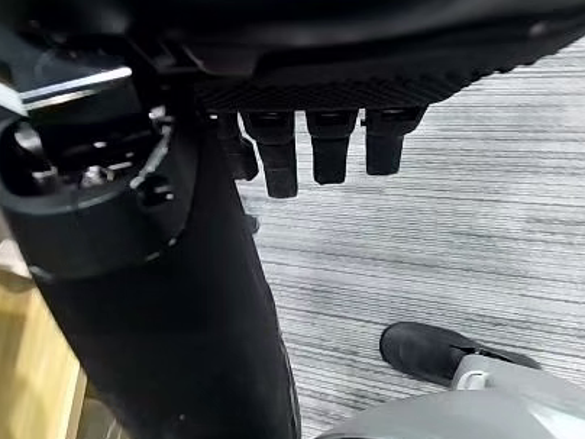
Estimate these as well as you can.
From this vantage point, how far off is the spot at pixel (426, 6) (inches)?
about 1.8 inches
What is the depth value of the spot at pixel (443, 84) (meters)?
about 0.063 meters
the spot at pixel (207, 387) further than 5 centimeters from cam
yes
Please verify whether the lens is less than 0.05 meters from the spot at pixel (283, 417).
no
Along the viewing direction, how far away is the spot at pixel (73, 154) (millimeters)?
about 56 millimeters
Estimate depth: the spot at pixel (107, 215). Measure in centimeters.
about 5.3 centimeters
